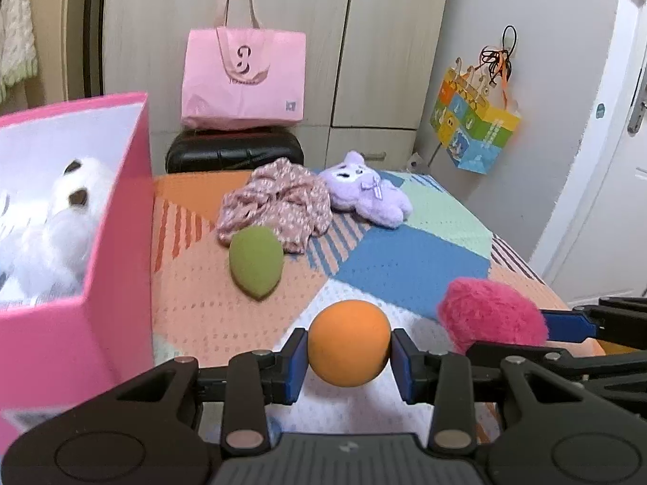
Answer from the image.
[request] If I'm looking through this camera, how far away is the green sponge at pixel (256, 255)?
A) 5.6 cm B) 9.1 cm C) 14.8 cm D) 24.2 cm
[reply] D
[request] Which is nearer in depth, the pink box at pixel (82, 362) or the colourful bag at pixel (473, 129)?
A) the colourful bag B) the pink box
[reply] B
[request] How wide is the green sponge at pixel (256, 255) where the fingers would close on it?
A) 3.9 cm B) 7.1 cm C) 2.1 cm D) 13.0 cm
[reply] A
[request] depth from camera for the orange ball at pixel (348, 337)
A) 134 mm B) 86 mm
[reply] A
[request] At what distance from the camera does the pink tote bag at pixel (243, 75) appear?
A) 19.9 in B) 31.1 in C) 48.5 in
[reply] B
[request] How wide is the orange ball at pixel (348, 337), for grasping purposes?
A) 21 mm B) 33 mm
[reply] B
